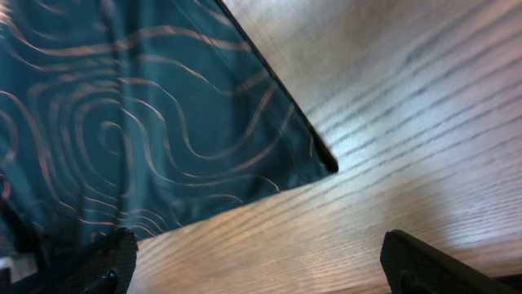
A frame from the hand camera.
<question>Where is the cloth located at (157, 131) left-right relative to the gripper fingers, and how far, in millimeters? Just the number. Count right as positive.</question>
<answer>-71</answer>
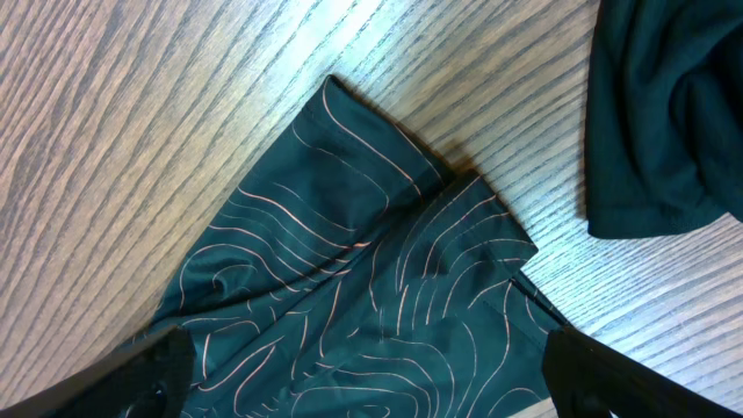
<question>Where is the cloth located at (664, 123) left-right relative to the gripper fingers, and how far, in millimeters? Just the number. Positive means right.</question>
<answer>118</answer>
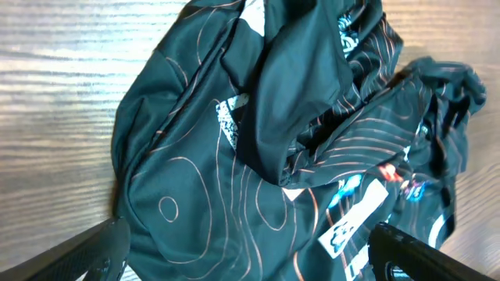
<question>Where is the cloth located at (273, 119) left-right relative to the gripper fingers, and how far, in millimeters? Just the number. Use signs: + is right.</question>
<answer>17</answer>
